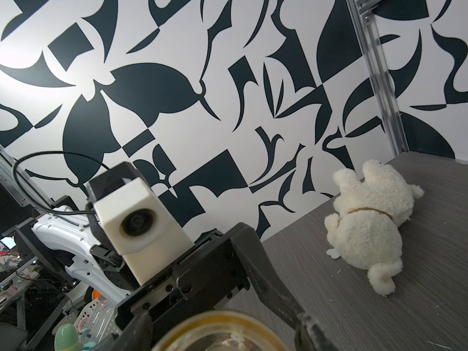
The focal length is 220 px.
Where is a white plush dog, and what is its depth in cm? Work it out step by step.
Pixel: (373, 204)
Edge pixels: (354, 266), (384, 164)
Size in the image = √((384 - 354)² + (266 - 164)²) = 106 px
Real size ≈ 22.4 cm
Distance from the camera = focal length × real size / size in the image = 220 × 22.4 / 106 = 46.5 cm
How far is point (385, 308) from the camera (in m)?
0.373
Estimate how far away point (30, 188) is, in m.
0.671
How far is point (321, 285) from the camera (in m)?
0.474
